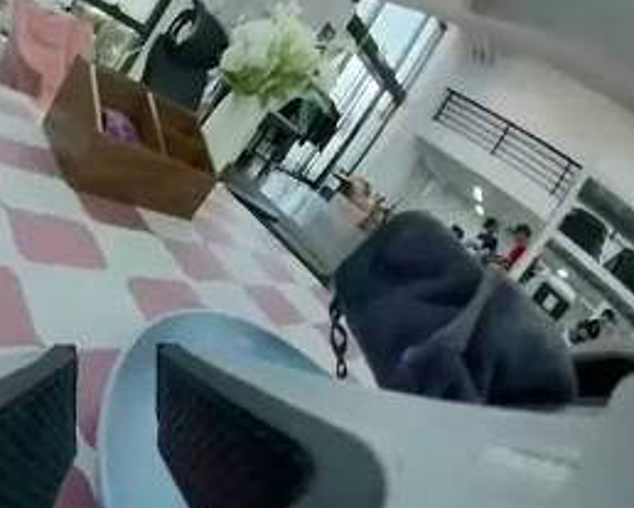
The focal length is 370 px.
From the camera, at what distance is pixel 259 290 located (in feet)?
1.533

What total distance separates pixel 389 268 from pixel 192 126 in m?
0.402

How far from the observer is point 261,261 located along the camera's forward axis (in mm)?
561

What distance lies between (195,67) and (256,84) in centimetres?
49.5

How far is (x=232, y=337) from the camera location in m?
0.285

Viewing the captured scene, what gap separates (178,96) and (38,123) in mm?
534

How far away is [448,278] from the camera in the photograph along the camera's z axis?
184mm

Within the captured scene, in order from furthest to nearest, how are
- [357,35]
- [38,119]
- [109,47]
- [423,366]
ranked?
1. [357,35]
2. [109,47]
3. [38,119]
4. [423,366]

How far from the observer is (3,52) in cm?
126.4

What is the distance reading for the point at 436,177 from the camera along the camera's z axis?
18.531 feet

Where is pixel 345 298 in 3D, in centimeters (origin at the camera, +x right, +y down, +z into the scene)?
(1.5, 2.3, 21.6)

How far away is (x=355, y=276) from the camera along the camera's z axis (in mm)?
212

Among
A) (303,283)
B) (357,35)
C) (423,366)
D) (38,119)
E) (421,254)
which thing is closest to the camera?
(423,366)

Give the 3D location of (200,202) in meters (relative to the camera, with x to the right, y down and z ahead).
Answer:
(-0.147, -0.065, 0.473)

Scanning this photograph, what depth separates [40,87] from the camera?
1.333 m

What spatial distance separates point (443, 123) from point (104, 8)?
474.0 centimetres

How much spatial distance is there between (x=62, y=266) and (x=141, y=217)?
16.8 cm

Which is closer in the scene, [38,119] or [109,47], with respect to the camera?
[38,119]

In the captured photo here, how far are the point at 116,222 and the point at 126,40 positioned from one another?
3509 mm

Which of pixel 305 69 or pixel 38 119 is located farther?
pixel 305 69

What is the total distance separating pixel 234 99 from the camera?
0.580 meters

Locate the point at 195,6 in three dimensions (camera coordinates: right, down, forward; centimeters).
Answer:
(-25.6, -63.1, 79.3)

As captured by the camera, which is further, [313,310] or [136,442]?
[313,310]
